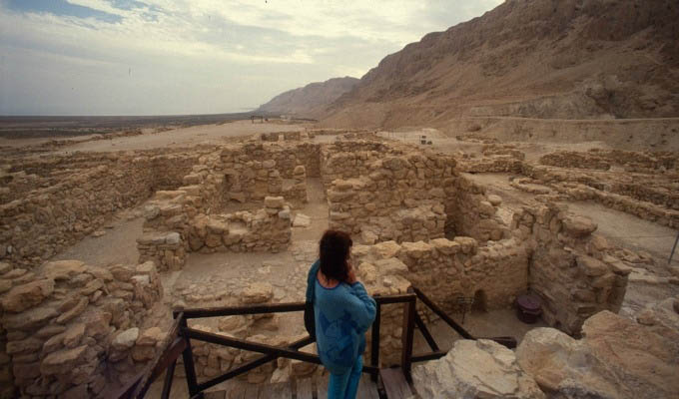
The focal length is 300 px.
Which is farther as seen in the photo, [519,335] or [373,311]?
[519,335]

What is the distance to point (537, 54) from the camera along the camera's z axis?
180 ft

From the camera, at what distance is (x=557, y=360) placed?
6.55 ft

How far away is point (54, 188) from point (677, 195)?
21.7 meters

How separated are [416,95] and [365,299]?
7132 cm

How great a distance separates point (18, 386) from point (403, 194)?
7.37m

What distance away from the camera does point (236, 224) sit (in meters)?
7.76

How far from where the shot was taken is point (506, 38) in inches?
2579

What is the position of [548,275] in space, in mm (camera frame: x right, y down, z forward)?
(4158, 1518, 5879)

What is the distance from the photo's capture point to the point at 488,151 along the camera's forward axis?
2212 centimetres

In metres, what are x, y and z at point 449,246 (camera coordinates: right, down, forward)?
(2.09, 0.90, 5.59)

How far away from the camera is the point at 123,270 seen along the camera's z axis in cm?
497

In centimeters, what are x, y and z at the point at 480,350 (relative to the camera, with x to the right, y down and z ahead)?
(107, 115, 224)

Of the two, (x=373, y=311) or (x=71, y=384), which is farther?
(x=71, y=384)

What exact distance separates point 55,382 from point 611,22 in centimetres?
7582

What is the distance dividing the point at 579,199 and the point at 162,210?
1511cm

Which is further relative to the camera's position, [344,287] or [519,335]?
[519,335]

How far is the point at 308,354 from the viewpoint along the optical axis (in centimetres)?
277

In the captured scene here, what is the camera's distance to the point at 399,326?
466cm

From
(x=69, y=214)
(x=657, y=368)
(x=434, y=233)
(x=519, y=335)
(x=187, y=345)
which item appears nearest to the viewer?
(x=657, y=368)

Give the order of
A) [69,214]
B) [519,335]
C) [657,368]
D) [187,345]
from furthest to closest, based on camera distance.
1. [69,214]
2. [519,335]
3. [187,345]
4. [657,368]

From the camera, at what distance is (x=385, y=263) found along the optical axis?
507 cm

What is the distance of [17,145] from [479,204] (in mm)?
39322
